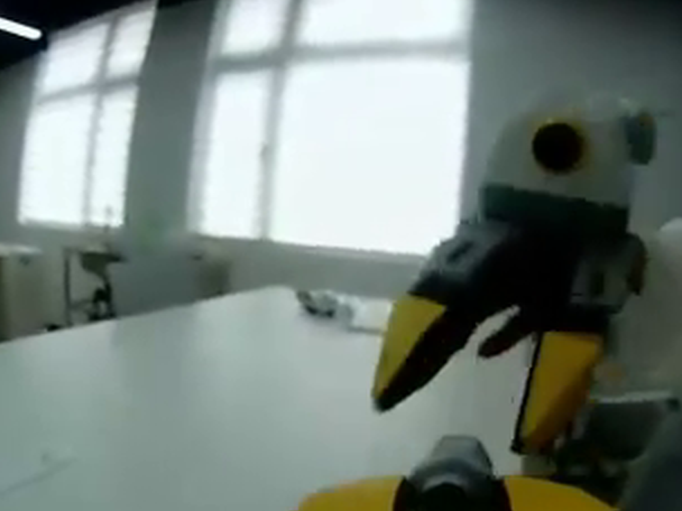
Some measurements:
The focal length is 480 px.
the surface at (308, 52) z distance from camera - 2.53m
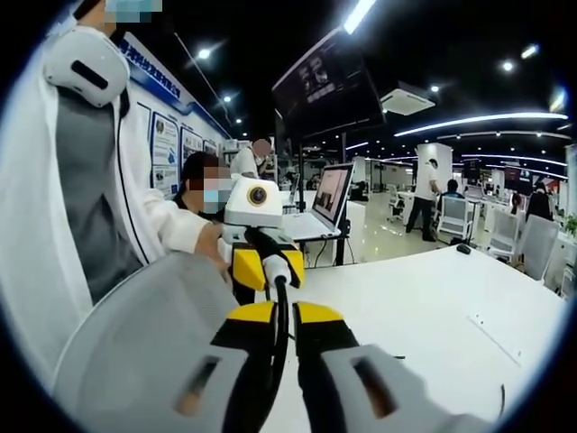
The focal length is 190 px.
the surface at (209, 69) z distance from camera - 2.09m
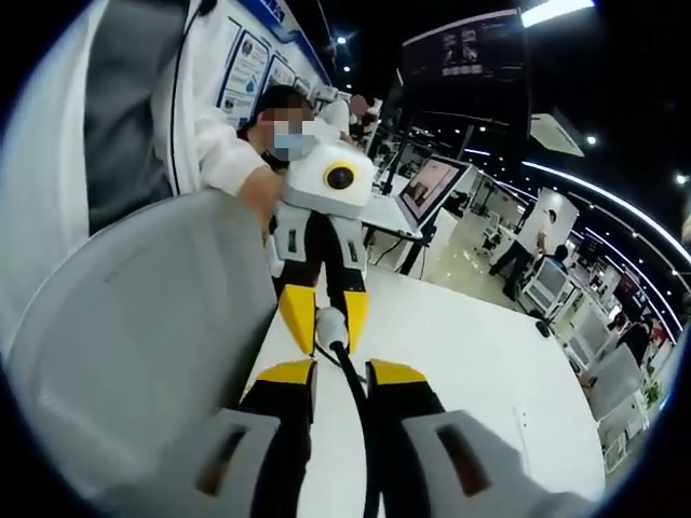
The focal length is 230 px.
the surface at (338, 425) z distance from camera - 0.26m
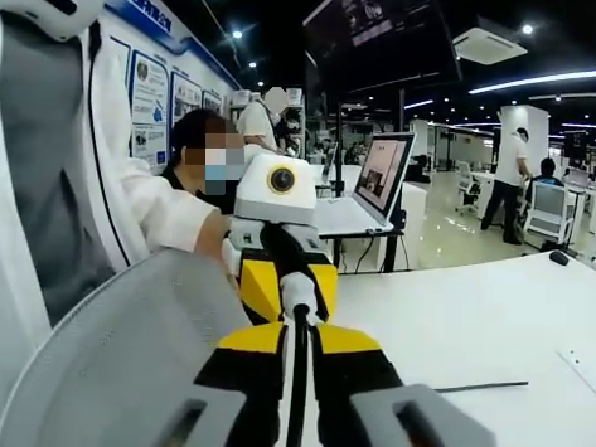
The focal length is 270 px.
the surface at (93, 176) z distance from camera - 0.23m
